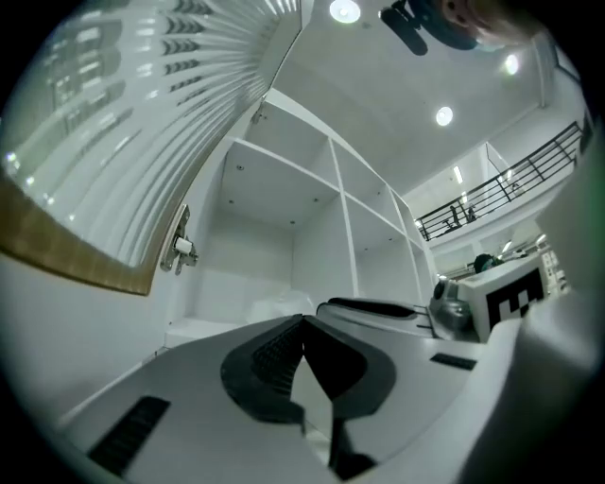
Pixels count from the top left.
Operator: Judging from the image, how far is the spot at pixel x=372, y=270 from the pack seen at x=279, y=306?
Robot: A straight line from the spot at pixel x=372, y=270 to the pack seen at x=279, y=306 would be 0.462 meters long.
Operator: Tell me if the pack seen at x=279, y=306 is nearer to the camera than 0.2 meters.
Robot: no
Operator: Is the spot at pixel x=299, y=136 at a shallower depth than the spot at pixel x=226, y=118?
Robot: no
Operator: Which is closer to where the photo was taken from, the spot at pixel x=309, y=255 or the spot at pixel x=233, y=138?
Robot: The spot at pixel x=309, y=255 and the spot at pixel x=233, y=138 differ in depth, and the closer of them is the spot at pixel x=233, y=138.
